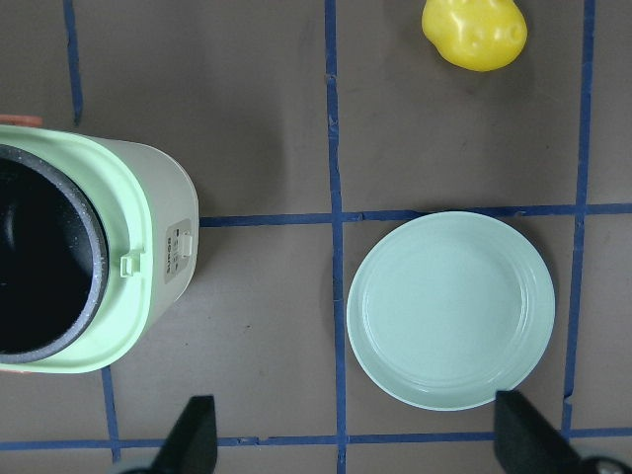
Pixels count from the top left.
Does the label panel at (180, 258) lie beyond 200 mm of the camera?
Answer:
Yep.
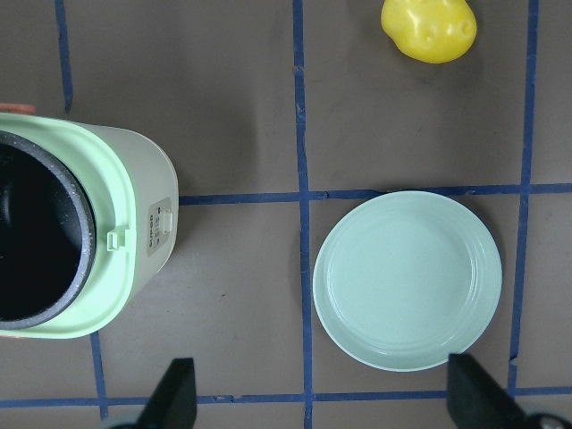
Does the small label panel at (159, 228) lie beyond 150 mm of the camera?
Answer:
Yep.
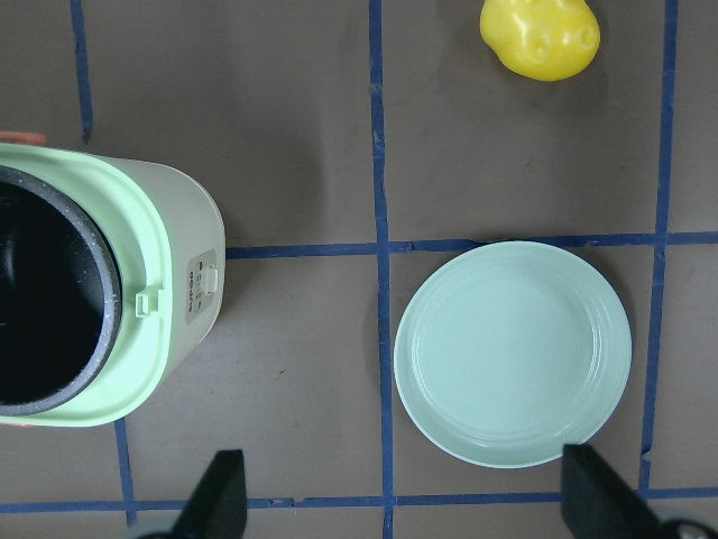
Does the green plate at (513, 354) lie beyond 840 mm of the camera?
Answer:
Nope.
